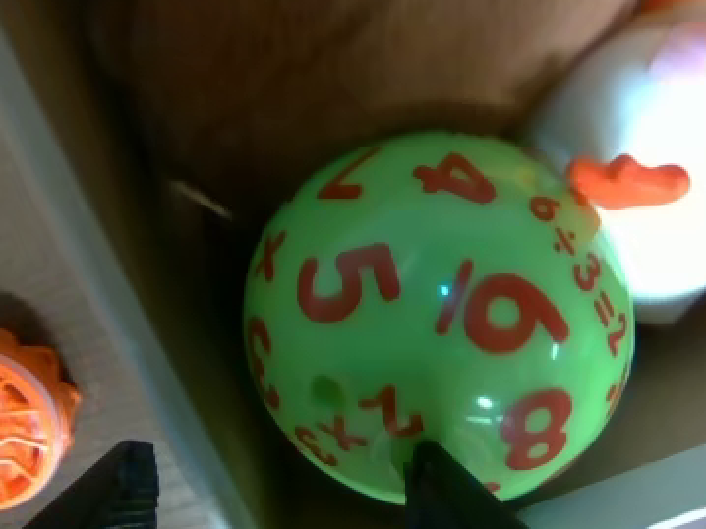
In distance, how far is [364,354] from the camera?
9.9 centimetres

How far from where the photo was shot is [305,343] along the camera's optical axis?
103mm

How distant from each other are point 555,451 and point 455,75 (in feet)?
0.212

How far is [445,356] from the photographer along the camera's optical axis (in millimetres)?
97

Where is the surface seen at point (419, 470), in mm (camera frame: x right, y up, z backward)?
(8, -27, -85)

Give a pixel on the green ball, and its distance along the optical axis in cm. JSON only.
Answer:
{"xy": [441, 321], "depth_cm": 9.7}

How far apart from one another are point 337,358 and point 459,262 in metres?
0.024

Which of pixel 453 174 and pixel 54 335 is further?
pixel 54 335

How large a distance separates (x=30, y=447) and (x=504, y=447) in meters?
0.140

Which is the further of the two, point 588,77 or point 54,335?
point 54,335

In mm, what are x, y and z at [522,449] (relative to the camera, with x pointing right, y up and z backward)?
(25, -28, -101)

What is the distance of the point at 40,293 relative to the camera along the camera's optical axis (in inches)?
7.45

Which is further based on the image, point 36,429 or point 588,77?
point 36,429

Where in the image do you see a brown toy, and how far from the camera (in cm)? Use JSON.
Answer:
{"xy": [382, 32], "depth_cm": 11.2}

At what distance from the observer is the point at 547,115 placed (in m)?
0.119

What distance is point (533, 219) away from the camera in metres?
0.103

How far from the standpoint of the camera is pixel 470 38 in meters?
0.114

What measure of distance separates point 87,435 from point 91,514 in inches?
5.72

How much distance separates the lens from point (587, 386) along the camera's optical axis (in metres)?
0.103
